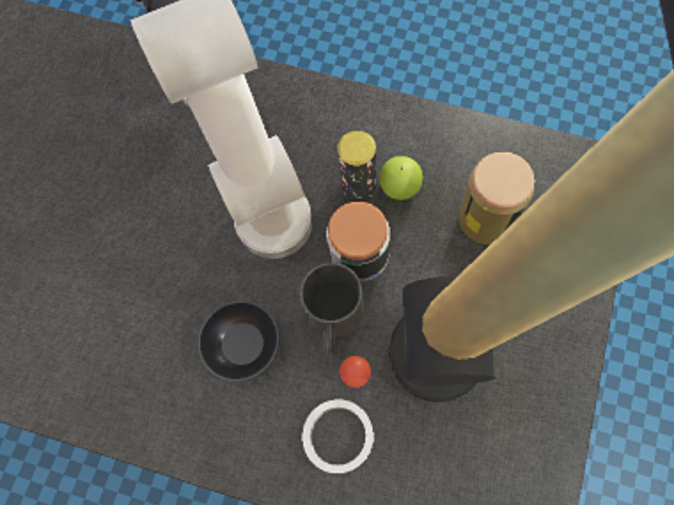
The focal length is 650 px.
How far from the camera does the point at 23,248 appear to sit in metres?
1.020

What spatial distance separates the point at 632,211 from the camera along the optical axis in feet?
1.101

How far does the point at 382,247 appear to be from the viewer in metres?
0.875

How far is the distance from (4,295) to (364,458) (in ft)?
1.936

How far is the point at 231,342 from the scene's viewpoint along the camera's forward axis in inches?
37.36

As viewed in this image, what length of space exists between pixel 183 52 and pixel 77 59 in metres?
0.600

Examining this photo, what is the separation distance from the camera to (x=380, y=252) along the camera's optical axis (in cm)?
88.0

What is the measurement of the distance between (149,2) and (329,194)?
1.324 ft

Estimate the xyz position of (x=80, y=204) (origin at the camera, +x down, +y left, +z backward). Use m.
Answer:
(-0.075, 0.402, -1.037)

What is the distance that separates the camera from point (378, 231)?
87.1cm

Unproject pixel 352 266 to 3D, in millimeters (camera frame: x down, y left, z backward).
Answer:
(20, -22, -895)

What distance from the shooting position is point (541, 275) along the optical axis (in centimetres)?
44.8

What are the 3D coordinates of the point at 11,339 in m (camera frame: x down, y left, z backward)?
(0.127, 0.476, -0.976)

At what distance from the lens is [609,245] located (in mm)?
370

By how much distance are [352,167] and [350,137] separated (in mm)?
42

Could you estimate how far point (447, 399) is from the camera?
2.878 feet

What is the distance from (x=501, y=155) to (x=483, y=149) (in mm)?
172
